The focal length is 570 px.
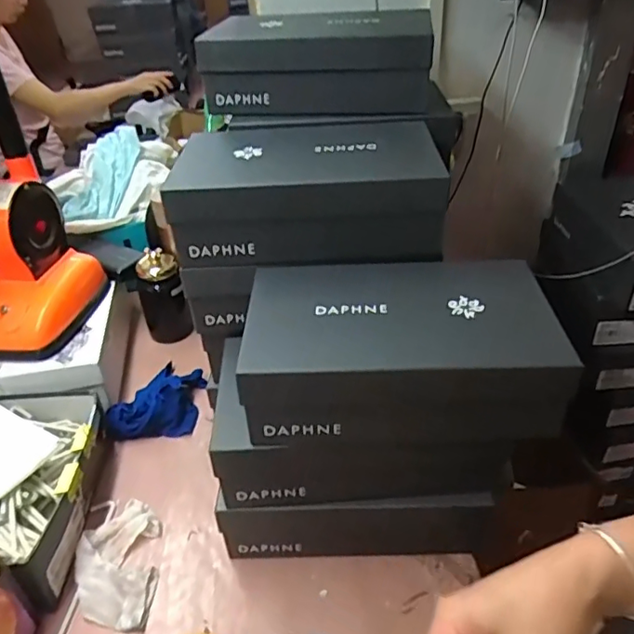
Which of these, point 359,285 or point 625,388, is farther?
point 625,388

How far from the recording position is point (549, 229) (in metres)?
1.07

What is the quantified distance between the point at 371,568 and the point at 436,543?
535 millimetres

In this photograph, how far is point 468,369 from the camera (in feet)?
1.61

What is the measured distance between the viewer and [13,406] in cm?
77.0

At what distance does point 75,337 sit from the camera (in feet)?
2.73

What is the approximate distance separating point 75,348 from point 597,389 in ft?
2.88

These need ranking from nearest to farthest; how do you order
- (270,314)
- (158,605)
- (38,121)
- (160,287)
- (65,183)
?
(270,314) < (158,605) < (160,287) < (65,183) < (38,121)

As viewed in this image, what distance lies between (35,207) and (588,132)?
0.99 metres

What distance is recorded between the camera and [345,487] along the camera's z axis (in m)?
0.60

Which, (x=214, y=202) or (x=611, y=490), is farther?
(x=611, y=490)

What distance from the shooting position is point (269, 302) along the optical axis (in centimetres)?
57.2

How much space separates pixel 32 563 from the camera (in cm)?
58.1

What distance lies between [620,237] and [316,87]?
1.925 ft

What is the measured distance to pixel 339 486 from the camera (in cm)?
59.7

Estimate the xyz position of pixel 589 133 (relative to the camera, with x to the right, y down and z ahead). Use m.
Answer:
(0.526, -0.354, 1.094)

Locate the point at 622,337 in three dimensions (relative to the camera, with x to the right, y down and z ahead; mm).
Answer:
(521, 36, 969)

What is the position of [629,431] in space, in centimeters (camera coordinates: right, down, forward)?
(59.7, 21.9, 108.3)

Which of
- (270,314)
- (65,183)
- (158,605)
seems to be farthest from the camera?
(65,183)

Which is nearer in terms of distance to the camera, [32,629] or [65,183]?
[32,629]

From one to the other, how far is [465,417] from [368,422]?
0.09 metres

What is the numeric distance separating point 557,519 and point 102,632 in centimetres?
88.8

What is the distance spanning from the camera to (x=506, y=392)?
497 millimetres
